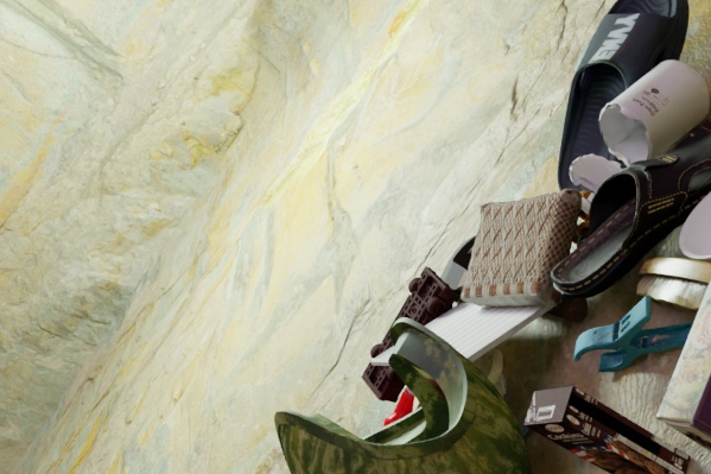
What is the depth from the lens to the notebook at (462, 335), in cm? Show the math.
Opposite edges: (370, 363), (548, 309)
Actual size across the view ≈ 20.9 cm
Apparent size = √((548 - 370)² + (363 - 309)²) = 186 px
Focal length ≈ 1090 px
Distance from the camera = focal length · actual size / apparent size = 1090 · 20.9 / 186 = 122.5 cm
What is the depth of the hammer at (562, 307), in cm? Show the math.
Opposite edges: (456, 251), (580, 322)
Actual size across the view ≈ 17.2 cm
Apparent size = √((580 - 456)² + (322 - 251)²) = 143 px
Distance from the camera = focal length · actual size / apparent size = 1090 · 17.2 / 143 = 131.1 cm
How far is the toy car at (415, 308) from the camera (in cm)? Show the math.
Opposite edges: (443, 279), (373, 393)
Actual size across the view ≈ 17.0 cm
Apparent size = √((443 - 373)² + (393 - 279)²) = 134 px
Distance from the camera = focal length · actual size / apparent size = 1090 · 17.0 / 134 = 138.3 cm
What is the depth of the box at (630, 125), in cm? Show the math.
Opposite edges: (570, 179), (703, 77)
Actual size across the view ≈ 17.5 cm
Apparent size = √((703 - 570)² + (179 - 77)²) = 168 px
Distance from the camera = focal length · actual size / apparent size = 1090 · 17.5 / 168 = 113.5 cm
